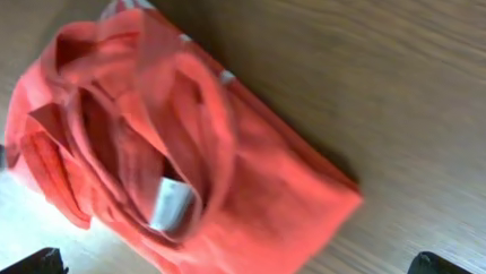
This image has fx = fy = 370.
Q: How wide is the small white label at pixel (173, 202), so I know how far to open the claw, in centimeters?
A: Maybe 2.0 cm.
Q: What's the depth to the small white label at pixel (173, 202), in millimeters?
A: 235 mm.
